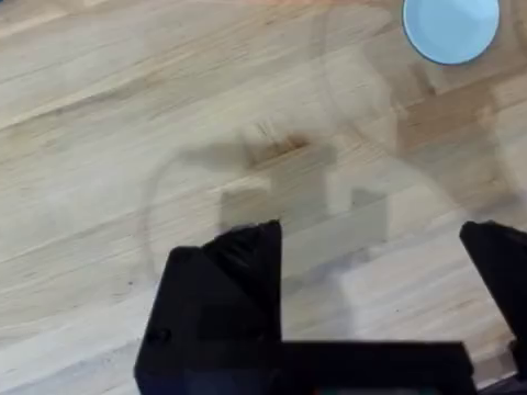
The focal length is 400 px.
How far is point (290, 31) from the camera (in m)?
0.463
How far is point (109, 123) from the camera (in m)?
0.453
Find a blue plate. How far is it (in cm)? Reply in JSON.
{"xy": [451, 26], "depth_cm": 47.0}
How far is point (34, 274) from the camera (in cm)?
45.3
